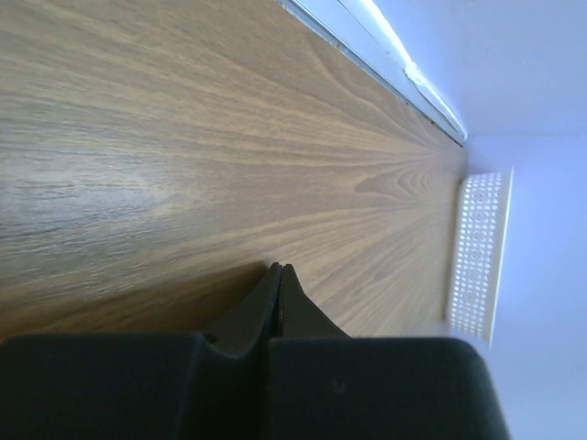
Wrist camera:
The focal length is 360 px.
i need the depth for the point at x=322, y=247
In inches, please. Answer in JSON.
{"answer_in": 7.6}
Estimate the real-world distance between the point at x=271, y=300 and the point at x=496, y=273. In inches, please. Answer in JSON.
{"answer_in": 25.2}
From the camera, how far is the point at x=271, y=300? In inches, please. Answer in JSON.
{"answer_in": 4.0}
Can you tell me which is farther away, the point at x=496, y=273 or the point at x=107, y=289? Answer in JSON.
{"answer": "point at x=496, y=273"}
What is the distance between the camera and the point at x=72, y=189? In inches, please. Answer in JSON.
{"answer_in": 3.1}
Let me know the depth of the point at x=127, y=103. In inches, please. Answer in JSON.
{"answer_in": 3.4}
How far away does the point at x=155, y=300 sit from the point where this was shot? In inches, please. Answer in JSON.
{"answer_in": 4.0}
Judging from the image, how far is the point at x=107, y=289 from the point at x=155, y=300? In inches, please. Answer in JSON.
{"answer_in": 0.6}
